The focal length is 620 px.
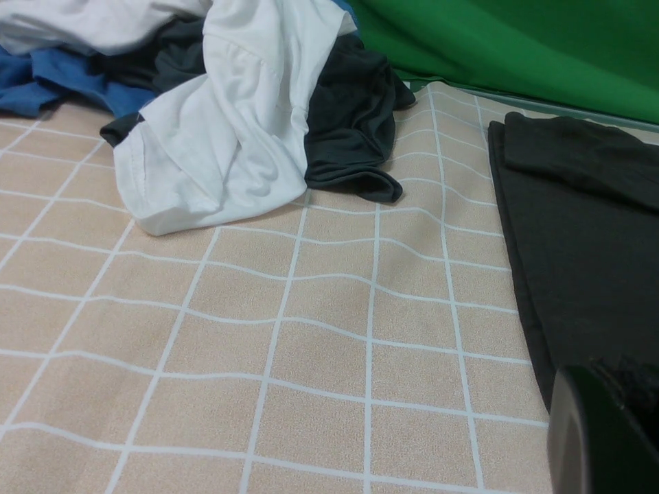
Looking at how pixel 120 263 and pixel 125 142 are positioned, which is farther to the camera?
pixel 125 142

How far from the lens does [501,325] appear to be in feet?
1.09

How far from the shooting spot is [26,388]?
26.0 cm

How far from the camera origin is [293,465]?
246 millimetres

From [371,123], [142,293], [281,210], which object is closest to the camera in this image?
[142,293]

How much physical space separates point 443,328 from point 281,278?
0.09 meters

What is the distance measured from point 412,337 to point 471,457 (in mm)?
73

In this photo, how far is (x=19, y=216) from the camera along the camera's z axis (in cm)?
35.1

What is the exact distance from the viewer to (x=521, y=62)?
58.9 centimetres

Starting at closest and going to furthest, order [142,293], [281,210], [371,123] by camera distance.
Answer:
[142,293], [281,210], [371,123]

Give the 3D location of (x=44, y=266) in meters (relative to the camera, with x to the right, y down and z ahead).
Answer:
(-0.141, 0.010, 0.321)

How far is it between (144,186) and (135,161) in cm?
2.6

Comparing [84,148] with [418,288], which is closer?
[418,288]

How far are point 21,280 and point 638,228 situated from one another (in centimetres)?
38.9

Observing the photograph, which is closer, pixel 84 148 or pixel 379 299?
pixel 379 299

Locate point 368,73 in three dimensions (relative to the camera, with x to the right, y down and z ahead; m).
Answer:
(0.031, -0.136, 0.487)

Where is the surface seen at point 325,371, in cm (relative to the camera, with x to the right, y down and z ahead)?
(-0.2, 5.8, 28.8)

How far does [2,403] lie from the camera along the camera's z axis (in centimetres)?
25.3

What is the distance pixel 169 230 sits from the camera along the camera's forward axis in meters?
0.35

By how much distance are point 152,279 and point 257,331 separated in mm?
64

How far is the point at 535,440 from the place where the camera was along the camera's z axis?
272 millimetres

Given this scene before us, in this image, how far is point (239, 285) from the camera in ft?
1.07

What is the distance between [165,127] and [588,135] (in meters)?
0.35
